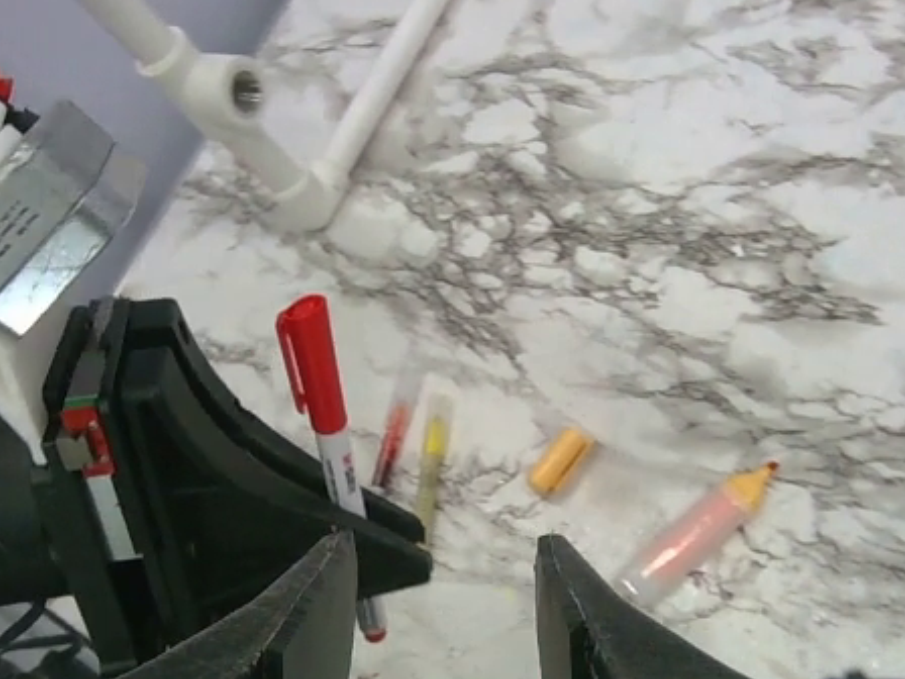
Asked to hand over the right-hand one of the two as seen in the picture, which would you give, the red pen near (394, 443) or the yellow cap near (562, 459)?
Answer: the yellow cap
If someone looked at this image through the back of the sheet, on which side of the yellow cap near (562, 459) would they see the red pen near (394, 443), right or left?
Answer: right
